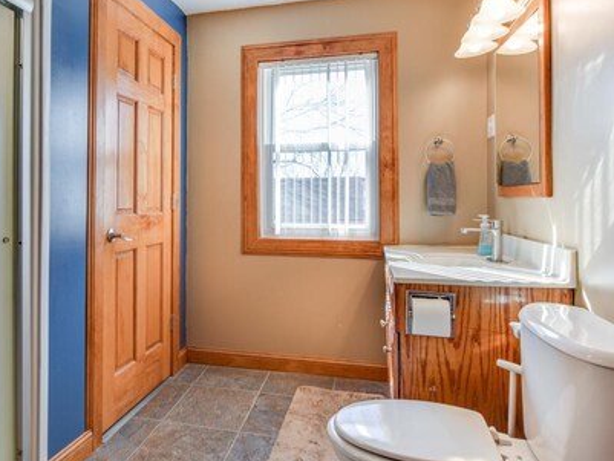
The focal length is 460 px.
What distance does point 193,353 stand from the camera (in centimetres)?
301

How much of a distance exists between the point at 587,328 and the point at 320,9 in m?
2.32

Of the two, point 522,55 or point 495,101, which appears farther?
point 495,101

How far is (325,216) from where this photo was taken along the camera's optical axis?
289 cm

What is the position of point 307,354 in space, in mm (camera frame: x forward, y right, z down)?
(2939, -19, 763)

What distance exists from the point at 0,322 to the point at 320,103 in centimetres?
210

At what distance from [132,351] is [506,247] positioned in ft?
6.20

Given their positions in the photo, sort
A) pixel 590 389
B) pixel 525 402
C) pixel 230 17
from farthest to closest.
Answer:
pixel 230 17
pixel 525 402
pixel 590 389

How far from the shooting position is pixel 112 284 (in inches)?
82.4

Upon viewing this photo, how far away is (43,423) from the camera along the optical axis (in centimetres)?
164

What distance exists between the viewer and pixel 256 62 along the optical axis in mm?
2863

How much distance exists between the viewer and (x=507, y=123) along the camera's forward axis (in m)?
2.22

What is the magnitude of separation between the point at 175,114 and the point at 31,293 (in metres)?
1.50

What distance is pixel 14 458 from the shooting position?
1.58 meters

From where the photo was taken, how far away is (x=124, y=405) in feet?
7.32

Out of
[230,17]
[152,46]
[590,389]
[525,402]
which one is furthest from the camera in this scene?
[230,17]

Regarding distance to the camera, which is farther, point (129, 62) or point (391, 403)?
point (129, 62)

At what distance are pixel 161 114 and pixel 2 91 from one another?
1.15 meters

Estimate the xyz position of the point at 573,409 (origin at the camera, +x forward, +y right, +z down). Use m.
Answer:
(1.14, 0.58, 0.39)

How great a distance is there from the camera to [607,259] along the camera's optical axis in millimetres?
1408

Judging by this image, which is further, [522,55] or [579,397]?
[522,55]

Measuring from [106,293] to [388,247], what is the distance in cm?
154

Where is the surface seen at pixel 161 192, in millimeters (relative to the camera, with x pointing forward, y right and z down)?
(2605, -863, -227)
